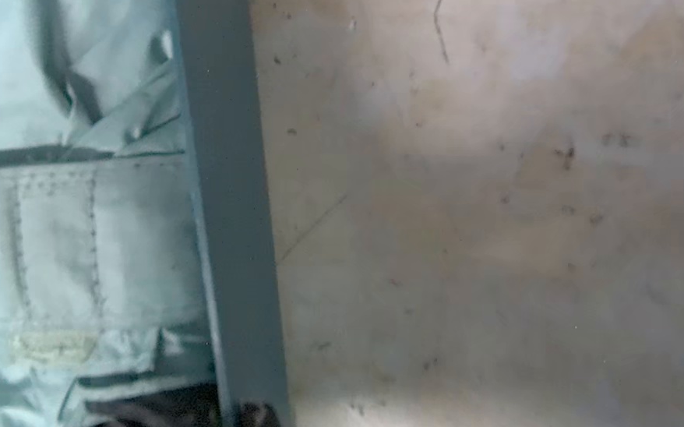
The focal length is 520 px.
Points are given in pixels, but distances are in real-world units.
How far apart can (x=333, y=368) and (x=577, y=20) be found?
0.315ft

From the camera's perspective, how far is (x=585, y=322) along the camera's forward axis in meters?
0.137

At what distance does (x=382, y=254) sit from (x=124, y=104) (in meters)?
0.073

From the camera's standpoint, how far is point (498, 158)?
0.133 metres

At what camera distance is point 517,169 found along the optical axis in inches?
5.24

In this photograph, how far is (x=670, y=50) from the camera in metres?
0.127

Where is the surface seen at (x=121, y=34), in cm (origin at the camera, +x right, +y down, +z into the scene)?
(-4.5, -3.4, 9.7)

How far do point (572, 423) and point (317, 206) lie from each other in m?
0.072

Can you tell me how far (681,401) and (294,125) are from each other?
3.91 inches

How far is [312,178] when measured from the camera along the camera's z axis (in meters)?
0.138

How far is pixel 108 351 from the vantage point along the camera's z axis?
0.341ft

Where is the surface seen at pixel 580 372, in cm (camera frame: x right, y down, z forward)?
(5.0, 3.2, 13.9)

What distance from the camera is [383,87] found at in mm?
133

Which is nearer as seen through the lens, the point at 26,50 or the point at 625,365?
the point at 26,50

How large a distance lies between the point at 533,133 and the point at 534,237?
0.022 m

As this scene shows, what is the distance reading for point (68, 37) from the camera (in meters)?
0.094

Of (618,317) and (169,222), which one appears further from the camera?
(618,317)

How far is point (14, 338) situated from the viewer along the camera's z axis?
0.103 m

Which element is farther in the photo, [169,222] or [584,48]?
[584,48]

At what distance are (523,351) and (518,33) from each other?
6.8 cm

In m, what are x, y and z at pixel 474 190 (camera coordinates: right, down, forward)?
(0.029, -0.006, 0.135)
